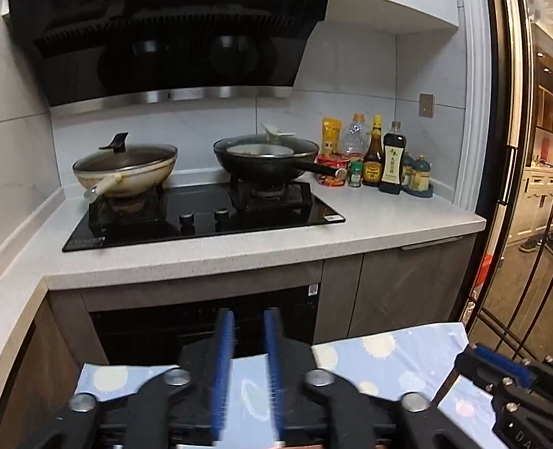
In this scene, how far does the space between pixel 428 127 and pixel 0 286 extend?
4.880 ft

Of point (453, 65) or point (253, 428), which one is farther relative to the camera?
point (453, 65)

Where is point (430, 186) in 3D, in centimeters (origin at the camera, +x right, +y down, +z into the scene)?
(60.8, -15.1, 112.6)

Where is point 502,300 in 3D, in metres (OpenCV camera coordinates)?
(0.881, 0.277, 0.950)

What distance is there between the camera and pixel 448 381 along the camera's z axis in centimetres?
18.0

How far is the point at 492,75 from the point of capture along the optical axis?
78.5 cm

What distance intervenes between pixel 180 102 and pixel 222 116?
16.2 centimetres

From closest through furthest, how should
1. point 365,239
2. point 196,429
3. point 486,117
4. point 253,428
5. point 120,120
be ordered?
point 196,429, point 253,428, point 365,239, point 486,117, point 120,120

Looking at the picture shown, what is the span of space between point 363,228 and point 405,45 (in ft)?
3.027

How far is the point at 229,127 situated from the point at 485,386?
3.716ft

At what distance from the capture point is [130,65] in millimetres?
834

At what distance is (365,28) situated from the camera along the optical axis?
1.120m

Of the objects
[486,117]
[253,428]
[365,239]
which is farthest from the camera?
[486,117]

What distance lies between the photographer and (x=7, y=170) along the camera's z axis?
59.6cm

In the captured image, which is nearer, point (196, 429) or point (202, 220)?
point (196, 429)

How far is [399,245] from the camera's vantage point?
31.94 inches

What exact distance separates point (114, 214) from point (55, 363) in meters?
0.452

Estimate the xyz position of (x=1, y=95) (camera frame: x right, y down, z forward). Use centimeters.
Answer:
(-71.1, -35.6, 53.1)

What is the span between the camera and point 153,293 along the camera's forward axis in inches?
25.94

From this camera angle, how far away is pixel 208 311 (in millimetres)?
728

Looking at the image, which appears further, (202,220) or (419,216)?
(419,216)

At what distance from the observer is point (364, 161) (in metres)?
1.167

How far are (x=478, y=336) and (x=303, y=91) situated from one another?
121.8 centimetres
